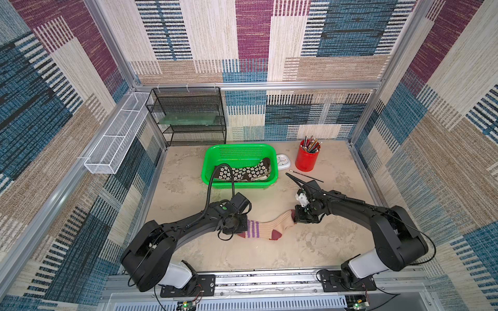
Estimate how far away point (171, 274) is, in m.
0.536
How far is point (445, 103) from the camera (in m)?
0.665
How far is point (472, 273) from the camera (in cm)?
60.4
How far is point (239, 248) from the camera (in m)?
0.831
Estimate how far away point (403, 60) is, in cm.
84.9
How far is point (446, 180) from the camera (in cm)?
66.9
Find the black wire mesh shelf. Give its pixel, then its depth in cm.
(187, 114), 108.5 cm
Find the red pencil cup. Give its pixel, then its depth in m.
(307, 153), 0.983 m
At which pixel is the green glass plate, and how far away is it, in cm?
(203, 118), 108.8 cm
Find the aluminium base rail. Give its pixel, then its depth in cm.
(325, 290), 73.3 cm
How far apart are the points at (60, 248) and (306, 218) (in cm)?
81.9
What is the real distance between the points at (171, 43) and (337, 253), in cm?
111.1
